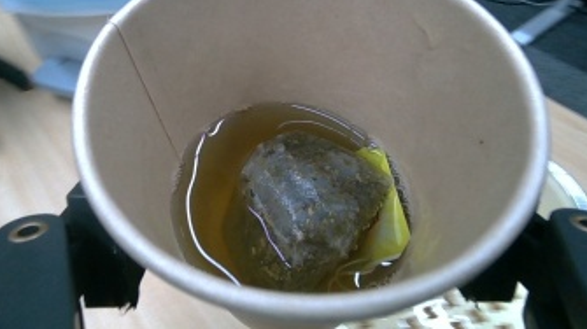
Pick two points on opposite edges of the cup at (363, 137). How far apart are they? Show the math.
Real span ≈ 7.9 cm
Edges: (74, 137), (547, 137)
Apparent span = 547 - 74 = 473 px
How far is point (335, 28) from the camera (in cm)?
11.2
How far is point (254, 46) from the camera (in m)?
0.12
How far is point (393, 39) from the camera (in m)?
0.10
